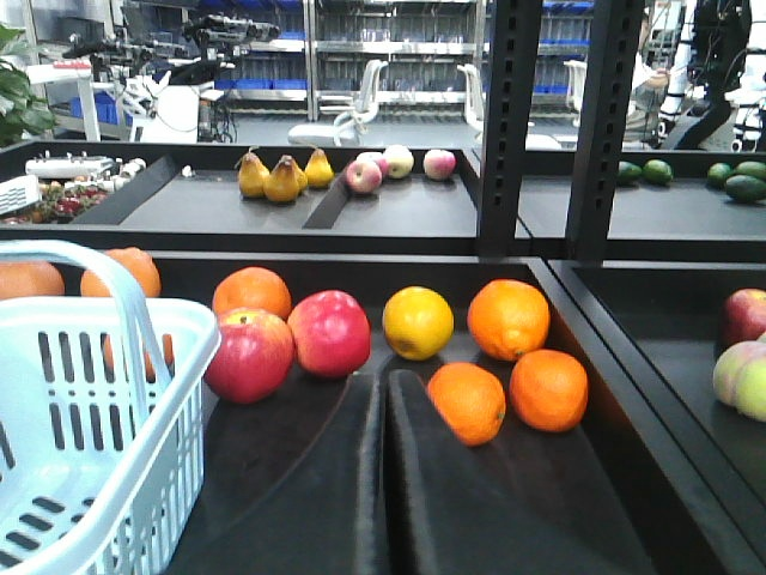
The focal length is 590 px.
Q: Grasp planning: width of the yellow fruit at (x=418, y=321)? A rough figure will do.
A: 8 cm
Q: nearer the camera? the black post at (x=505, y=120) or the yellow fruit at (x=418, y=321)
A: The yellow fruit
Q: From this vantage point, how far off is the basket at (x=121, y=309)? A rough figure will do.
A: 32 cm
